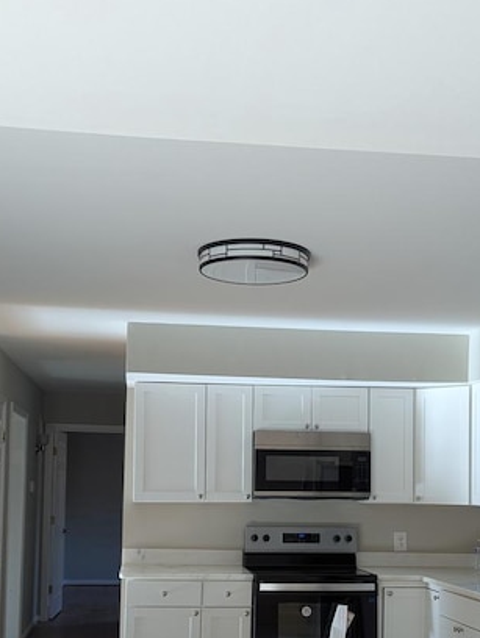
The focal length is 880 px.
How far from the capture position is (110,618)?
29.2 ft

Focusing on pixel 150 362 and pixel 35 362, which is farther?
pixel 35 362

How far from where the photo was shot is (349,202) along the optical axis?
9.95 feet

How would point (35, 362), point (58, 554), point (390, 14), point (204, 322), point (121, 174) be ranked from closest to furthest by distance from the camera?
point (390, 14), point (121, 174), point (204, 322), point (35, 362), point (58, 554)

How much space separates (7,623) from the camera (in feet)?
22.1

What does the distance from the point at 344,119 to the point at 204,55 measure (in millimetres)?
429

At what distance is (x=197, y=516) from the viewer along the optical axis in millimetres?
5589

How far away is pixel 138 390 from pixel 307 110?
3453 mm

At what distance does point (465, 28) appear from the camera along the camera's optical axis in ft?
5.67

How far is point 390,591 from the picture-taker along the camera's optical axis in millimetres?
4999

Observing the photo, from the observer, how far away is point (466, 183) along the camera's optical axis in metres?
2.83

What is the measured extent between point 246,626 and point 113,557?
692 cm

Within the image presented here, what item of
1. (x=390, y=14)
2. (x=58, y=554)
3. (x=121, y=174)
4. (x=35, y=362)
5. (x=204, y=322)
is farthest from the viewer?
(x=58, y=554)

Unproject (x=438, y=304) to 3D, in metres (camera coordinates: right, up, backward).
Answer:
(1.02, 0.07, -4.57)

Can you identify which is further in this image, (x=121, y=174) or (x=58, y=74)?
(x=121, y=174)

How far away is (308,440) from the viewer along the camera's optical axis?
17.5 feet

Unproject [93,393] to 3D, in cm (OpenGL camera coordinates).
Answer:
(-149, -76, -896)

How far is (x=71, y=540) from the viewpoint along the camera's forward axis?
37.5 feet

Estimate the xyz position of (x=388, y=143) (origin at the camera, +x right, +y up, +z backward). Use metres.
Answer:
(0.37, 0.43, -2.27)

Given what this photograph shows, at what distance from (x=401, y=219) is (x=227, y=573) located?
258 cm

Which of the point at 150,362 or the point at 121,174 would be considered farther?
the point at 150,362

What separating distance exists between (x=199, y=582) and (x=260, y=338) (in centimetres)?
147

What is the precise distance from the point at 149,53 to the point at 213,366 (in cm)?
346
